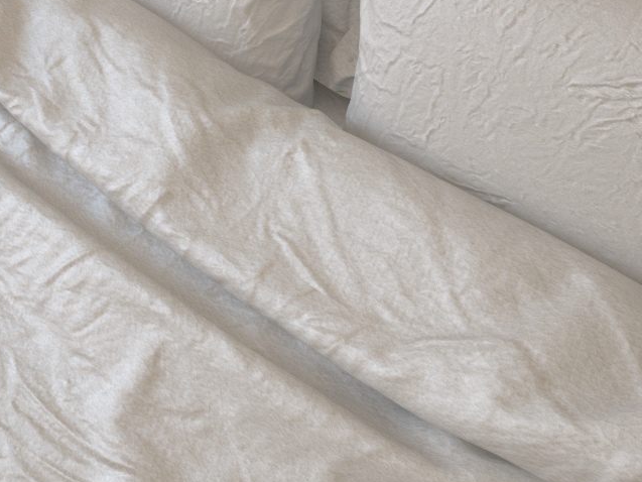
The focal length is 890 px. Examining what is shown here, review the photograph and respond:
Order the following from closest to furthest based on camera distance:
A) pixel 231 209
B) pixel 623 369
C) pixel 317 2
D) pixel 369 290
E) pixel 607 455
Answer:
pixel 607 455 < pixel 623 369 < pixel 369 290 < pixel 231 209 < pixel 317 2

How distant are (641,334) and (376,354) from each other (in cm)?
21

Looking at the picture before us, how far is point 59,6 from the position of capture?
3.35 ft

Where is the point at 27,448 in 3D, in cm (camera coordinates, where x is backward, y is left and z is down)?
(-85, 27, 19)

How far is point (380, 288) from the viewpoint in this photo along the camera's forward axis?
2.59ft

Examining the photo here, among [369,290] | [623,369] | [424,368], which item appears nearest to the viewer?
[623,369]

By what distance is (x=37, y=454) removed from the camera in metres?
0.84

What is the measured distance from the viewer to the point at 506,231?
768 millimetres

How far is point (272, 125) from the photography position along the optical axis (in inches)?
35.4

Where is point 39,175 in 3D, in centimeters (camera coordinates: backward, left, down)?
(-103, 33, -8)

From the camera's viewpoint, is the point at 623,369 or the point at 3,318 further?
the point at 3,318

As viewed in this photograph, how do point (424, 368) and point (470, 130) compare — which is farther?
point (470, 130)

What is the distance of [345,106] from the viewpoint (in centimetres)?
105

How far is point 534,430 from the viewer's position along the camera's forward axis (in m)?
0.65

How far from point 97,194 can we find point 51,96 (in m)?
0.13

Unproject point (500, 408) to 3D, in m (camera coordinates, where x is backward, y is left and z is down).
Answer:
(-0.67, -0.13, 0.12)

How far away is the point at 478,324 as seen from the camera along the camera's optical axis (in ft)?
2.41

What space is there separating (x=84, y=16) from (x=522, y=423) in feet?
2.20

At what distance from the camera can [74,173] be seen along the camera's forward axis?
102 centimetres

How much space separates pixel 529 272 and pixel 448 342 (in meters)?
0.09

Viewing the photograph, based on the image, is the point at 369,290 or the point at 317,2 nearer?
the point at 369,290

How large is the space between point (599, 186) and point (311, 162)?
272mm

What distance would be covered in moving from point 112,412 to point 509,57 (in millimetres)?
475
